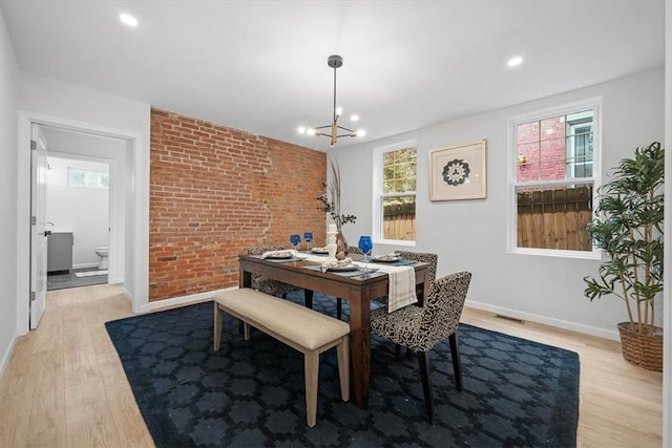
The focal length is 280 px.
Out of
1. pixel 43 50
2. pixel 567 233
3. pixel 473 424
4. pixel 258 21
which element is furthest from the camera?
pixel 567 233

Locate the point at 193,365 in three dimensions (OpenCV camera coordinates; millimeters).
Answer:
(-1084, 1080, 2123)

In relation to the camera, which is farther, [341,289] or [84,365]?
[84,365]

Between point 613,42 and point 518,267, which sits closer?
point 613,42

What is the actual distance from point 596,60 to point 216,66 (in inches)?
129

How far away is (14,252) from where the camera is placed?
8.22 feet

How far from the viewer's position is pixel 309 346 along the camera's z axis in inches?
59.9

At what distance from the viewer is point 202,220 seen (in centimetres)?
386

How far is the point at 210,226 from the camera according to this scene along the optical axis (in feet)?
12.9

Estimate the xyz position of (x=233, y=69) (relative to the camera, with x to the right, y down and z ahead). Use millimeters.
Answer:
(-940, -1418, 2559)

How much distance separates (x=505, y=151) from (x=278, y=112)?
282 centimetres

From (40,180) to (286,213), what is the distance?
2979mm

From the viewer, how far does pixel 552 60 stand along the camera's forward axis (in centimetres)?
236

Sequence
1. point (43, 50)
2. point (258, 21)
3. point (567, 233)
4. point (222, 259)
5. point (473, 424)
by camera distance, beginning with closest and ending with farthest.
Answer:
1. point (473, 424)
2. point (258, 21)
3. point (43, 50)
4. point (567, 233)
5. point (222, 259)

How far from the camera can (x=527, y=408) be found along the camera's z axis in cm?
167

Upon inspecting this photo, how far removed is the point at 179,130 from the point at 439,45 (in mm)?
3230

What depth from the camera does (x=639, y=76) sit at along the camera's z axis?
2.54 metres

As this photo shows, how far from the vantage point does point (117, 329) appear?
279 centimetres

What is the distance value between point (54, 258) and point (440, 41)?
7.11 m

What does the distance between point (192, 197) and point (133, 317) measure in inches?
62.2

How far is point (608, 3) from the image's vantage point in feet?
5.74

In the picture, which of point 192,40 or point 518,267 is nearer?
point 192,40

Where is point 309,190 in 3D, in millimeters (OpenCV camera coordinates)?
(-503, -632, 5238)
